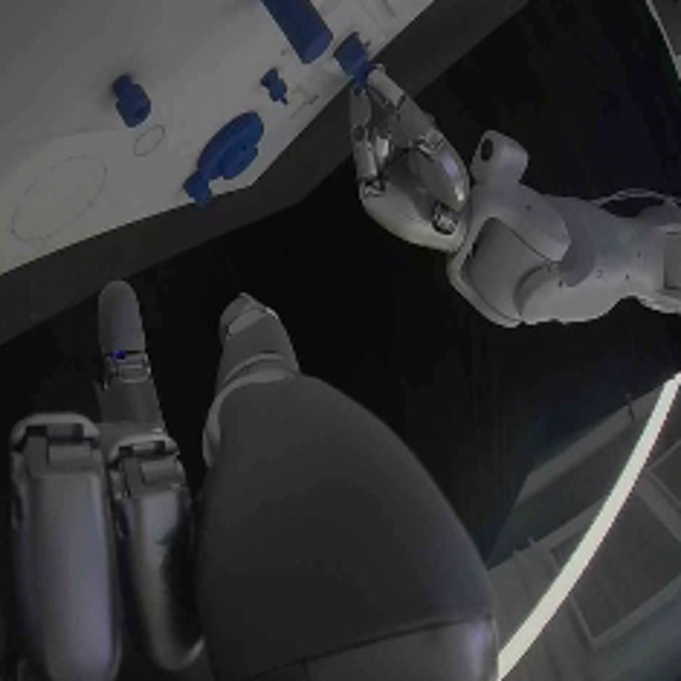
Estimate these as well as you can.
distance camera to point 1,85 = 0.077 metres
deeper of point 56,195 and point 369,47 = point 369,47
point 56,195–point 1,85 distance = 0.101 metres
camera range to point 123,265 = 0.349 metres
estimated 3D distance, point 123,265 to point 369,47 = 0.288 metres
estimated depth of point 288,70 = 0.267 metres
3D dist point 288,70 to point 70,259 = 0.200 metres
